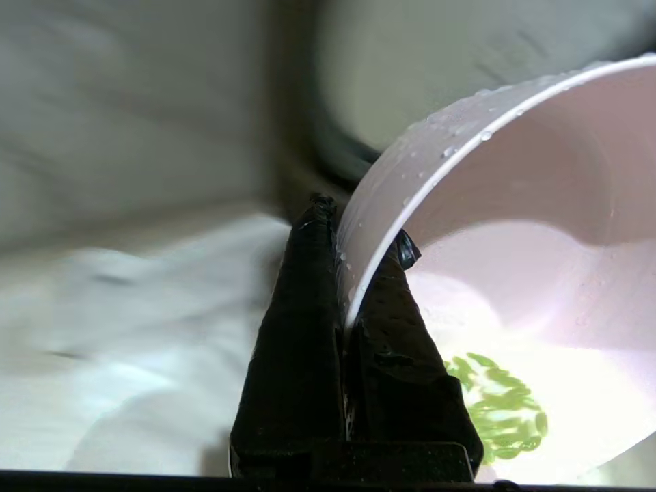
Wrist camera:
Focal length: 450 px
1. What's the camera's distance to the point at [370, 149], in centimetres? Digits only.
50.5
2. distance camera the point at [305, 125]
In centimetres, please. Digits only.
43.9
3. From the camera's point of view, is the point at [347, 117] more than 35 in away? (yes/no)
no
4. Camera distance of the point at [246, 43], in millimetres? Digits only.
358
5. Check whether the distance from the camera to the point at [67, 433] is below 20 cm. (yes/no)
no
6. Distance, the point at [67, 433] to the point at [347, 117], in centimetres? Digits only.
39.5
